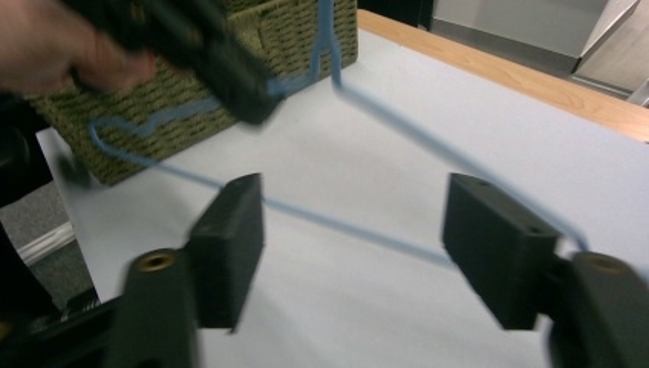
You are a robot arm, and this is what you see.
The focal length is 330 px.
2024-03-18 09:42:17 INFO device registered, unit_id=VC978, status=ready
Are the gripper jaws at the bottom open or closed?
The gripper jaws are open.
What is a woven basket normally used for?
It is normally used for storing or carrying things.
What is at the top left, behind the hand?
It is a woven basket.
How much is the distance from pixel 456,321 to the basket at pixel 175,129? [centimetres] Format: JSON
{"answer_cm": 34.2}
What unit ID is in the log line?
The unit ID is VC978.
i need the depth for pixel 257,307
[centimetres] Format: JSON
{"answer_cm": 26.7}
Depth to the basket at pixel 175,129, please. [centimetres] Format: JSON
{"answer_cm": 37.9}
